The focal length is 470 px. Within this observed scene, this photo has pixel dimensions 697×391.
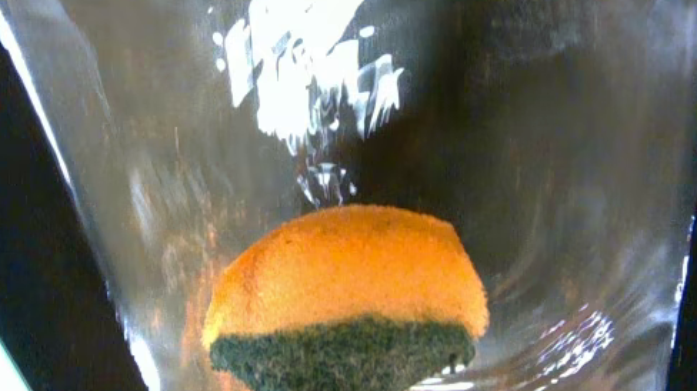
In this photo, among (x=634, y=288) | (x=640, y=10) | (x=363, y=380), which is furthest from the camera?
(x=634, y=288)

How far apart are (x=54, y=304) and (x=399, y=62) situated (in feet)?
0.399

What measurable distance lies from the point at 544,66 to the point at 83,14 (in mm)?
117

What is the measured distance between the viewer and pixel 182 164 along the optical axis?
0.134m

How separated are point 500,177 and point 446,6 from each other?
4.5cm

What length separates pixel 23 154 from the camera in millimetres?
126

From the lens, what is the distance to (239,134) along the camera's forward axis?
12.7cm

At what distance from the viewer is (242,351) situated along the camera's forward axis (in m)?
0.074

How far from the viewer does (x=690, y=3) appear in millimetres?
102

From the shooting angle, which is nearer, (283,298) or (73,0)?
(283,298)

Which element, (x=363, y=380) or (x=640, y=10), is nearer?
(x=363, y=380)

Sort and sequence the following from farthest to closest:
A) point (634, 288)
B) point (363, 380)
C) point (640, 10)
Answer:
point (634, 288) > point (640, 10) > point (363, 380)

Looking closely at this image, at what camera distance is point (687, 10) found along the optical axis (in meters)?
0.103

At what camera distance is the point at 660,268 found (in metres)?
0.127

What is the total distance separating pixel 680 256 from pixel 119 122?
0.517 feet

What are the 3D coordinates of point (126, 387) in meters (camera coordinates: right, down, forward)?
(-0.079, 0.069, 0.158)

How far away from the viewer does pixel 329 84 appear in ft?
0.390

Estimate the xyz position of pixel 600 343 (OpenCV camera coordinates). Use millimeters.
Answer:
(74, 44, 139)

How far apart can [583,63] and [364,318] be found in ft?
0.263

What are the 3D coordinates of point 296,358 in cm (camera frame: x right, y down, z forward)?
(-0.8, 2.6, 7.1)

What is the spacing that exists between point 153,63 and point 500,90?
0.090 m

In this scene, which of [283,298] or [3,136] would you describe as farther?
[3,136]

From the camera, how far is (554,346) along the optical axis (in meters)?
0.141
